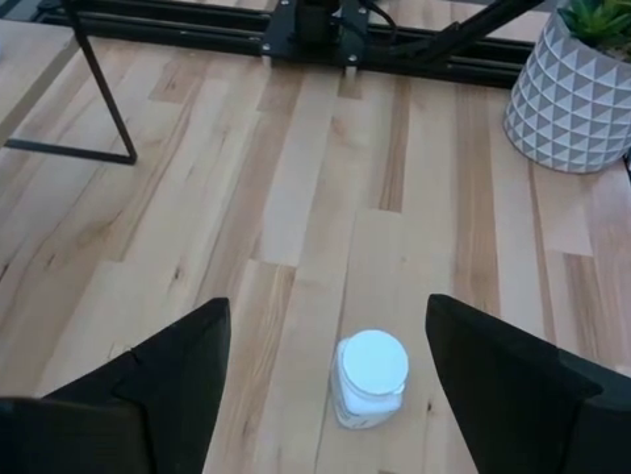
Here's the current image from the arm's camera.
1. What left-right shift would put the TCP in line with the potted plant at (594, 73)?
Measured sideways from the fingers, the position of the potted plant at (594, 73) is 25.2 cm right.
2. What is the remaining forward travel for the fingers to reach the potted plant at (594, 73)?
Looking down the gripper's axis, the fingertips are behind the potted plant at (594, 73) by 29.5 cm.
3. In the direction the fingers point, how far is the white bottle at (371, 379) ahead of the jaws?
Along where the gripper points, the separation between its tips and the white bottle at (371, 379) is 11.0 cm.
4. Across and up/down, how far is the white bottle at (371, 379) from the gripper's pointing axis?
In the gripper frame, pointing the fingers straight at the white bottle at (371, 379) calls for a shift of 3.7 cm right and 10.5 cm down.
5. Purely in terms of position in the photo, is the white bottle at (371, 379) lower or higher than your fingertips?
In the photo, the white bottle at (371, 379) appears lower than the fingertips.
